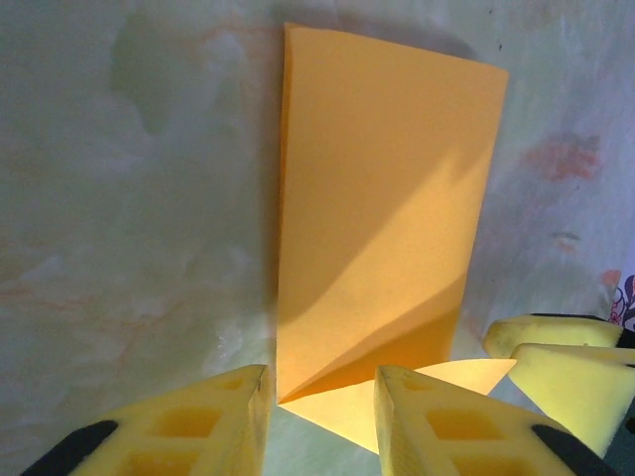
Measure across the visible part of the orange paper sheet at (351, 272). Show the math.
True span ≈ 11.9 cm
Edge pixels: (320, 424), (398, 45)
Span in pixels = sqrt((398 - 320)^2 + (424 - 45)^2) = 387 px
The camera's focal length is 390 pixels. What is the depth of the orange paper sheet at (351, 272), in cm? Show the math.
Depth = focal length * true span / span in pixels = 390 * 11.9 / 387 = 12.0 cm
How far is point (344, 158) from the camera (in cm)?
10.4
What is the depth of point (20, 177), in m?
0.063
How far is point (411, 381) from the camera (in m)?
0.080
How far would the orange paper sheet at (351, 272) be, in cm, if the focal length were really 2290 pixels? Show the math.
Depth = focal length * true span / span in pixels = 2290 * 11.9 / 387 = 70.4 cm
